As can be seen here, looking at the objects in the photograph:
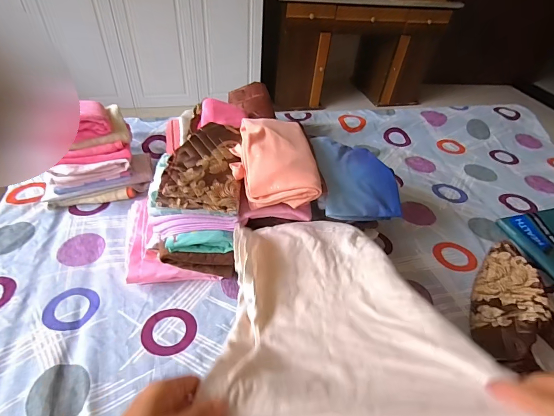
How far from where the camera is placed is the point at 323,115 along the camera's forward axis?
3.628 ft

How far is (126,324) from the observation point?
0.601 metres

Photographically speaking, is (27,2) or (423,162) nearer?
(423,162)

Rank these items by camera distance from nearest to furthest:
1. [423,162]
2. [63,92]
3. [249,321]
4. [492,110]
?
[249,321] → [423,162] → [492,110] → [63,92]

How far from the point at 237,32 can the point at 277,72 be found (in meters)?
0.315

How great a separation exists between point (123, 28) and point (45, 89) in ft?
1.535

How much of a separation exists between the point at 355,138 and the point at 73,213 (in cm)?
85.0

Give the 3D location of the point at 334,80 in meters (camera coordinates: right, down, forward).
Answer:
(0.425, -0.947, 2.439)

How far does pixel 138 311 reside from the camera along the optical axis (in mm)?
617

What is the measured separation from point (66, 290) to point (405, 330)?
62.3 cm

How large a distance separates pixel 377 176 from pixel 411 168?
15.18 inches

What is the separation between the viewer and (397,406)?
263 millimetres

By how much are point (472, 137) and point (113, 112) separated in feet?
3.723

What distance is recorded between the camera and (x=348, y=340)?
405 millimetres

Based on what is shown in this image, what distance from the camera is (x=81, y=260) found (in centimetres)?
69.3

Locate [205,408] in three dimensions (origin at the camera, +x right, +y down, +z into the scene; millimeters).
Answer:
(-58, 163, 267)

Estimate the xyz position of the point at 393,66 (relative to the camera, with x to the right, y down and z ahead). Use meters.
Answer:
(0.683, -0.826, 1.925)

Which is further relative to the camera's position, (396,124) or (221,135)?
(396,124)

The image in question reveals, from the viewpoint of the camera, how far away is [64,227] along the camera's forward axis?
2.466 feet

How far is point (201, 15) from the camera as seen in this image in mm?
1548

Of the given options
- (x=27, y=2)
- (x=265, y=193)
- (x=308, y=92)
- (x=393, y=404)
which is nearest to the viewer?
(x=393, y=404)

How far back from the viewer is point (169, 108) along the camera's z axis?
179.2 centimetres

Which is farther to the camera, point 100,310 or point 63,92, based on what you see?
point 63,92
